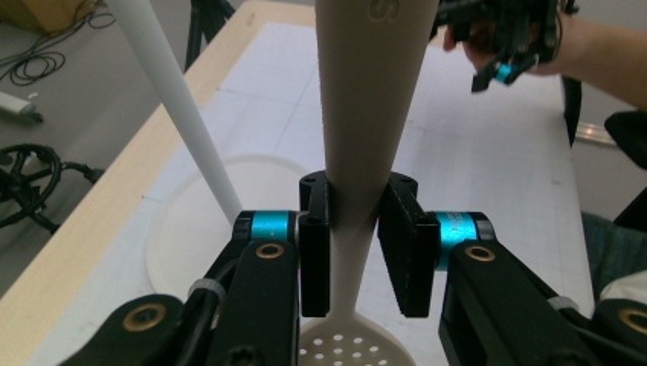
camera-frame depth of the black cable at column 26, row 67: 61.8 inches
